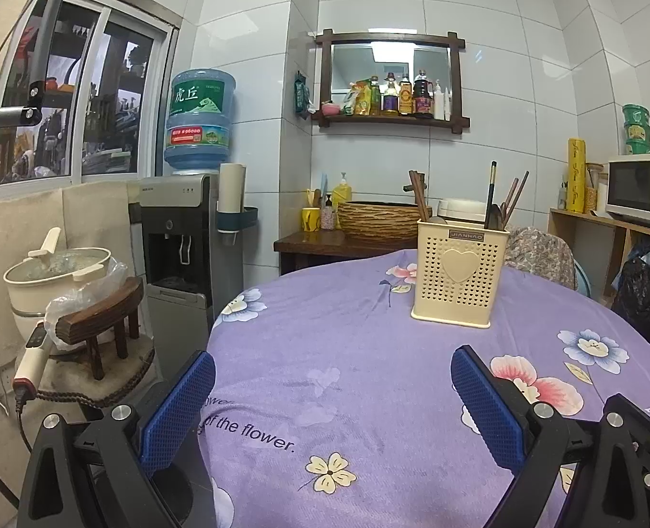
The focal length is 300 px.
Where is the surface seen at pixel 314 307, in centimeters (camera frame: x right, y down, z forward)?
(-1.7, 7.3, 48.8)

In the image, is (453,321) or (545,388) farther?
(453,321)

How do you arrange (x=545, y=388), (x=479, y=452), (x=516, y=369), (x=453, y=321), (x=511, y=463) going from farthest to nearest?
(x=453, y=321) > (x=516, y=369) > (x=545, y=388) > (x=479, y=452) > (x=511, y=463)

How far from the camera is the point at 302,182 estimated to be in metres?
1.35

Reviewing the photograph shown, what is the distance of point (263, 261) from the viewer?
119.1 centimetres

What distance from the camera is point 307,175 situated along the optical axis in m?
1.41

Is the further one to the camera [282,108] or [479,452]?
[282,108]

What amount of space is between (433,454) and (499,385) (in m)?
0.17

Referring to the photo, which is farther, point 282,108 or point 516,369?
point 282,108

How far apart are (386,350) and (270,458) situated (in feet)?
0.69

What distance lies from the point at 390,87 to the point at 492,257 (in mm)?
1179

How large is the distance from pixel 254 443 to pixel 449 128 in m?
1.46

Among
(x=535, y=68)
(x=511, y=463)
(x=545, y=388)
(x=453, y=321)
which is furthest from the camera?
(x=535, y=68)

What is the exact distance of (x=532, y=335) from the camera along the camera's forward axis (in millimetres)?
370

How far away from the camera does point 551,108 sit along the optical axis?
3.459ft

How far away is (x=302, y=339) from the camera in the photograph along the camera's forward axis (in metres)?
0.39

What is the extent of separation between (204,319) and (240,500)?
902mm

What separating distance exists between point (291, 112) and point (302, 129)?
0.15m

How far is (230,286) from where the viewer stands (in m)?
1.13

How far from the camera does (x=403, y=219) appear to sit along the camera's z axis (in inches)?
39.59

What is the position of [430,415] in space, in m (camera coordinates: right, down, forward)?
(0.100, 0.144, 0.241)

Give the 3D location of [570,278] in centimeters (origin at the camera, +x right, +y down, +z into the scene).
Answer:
(94.2, 5.5, 83.9)

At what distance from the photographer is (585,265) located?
3.463ft
